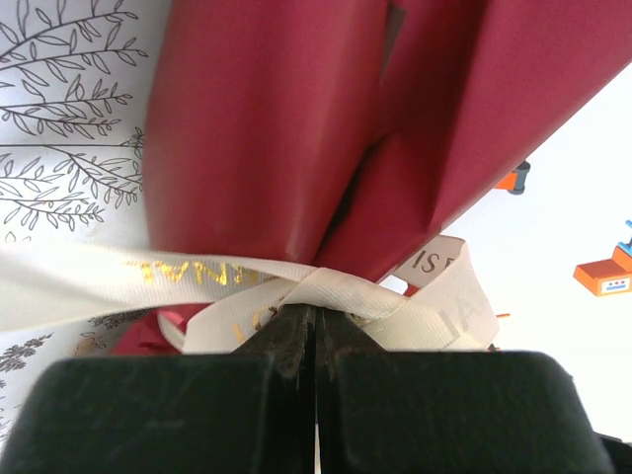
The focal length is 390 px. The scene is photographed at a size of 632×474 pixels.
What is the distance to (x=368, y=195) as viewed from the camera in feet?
0.484

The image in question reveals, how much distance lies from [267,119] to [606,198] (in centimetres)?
66.9

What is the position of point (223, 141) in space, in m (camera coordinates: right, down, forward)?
(-0.023, -0.025, 0.102)

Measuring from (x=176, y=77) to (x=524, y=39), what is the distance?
0.348 ft

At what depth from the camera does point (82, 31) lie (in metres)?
0.086

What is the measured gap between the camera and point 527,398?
31 mm

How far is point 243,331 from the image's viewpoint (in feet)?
0.427

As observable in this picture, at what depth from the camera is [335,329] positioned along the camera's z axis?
0.093m

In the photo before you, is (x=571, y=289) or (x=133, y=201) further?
(x=571, y=289)

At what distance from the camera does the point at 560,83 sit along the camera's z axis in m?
0.124

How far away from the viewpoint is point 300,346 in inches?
3.28

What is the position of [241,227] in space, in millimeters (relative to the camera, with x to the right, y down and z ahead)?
(-21, -3, 116)

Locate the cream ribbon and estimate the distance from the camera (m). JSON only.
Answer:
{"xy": [197, 273], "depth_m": 0.126}

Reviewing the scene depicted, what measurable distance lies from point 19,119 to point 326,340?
0.292 ft

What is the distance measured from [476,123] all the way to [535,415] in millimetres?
118

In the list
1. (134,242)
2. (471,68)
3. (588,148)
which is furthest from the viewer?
(588,148)

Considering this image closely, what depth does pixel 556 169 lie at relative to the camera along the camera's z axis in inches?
24.00

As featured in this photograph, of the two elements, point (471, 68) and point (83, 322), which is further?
point (83, 322)

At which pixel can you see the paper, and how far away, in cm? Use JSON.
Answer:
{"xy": [257, 128], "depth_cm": 9.9}
